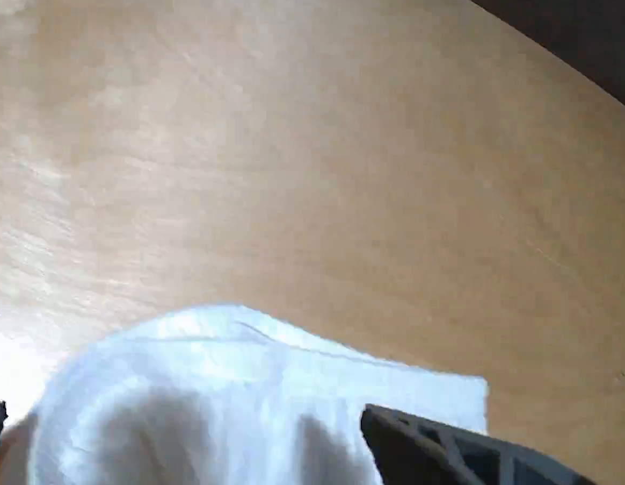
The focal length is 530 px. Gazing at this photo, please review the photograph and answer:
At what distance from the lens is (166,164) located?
0.20m

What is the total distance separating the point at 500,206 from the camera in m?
0.27

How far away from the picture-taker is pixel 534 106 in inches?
12.34

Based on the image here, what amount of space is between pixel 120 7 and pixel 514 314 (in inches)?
8.90

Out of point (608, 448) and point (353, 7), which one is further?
point (353, 7)

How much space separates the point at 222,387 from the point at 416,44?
0.21m

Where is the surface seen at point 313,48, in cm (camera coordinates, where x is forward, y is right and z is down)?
(26.0, 0.3, -9.4)

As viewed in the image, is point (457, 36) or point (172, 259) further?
point (457, 36)

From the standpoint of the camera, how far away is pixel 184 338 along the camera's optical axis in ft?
0.57

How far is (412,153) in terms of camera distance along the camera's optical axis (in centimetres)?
26.0

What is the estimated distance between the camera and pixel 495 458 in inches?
3.33

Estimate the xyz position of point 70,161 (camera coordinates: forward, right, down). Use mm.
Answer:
(187, -90, -32)

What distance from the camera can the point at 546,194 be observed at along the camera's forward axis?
0.29 metres

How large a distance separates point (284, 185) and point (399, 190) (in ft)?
0.18

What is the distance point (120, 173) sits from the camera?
0.19 metres

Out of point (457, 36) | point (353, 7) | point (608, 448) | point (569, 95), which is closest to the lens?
point (608, 448)

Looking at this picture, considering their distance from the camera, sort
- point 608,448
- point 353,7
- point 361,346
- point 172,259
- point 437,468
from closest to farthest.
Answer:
point 437,468
point 172,259
point 361,346
point 608,448
point 353,7

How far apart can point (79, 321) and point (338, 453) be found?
0.332 ft

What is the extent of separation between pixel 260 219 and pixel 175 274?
0.04 metres

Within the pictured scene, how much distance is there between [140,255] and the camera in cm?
18.6

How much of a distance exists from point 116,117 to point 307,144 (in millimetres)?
84

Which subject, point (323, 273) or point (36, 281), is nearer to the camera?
point (36, 281)

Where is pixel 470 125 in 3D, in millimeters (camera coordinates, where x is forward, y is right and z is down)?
(284, 82, -60)
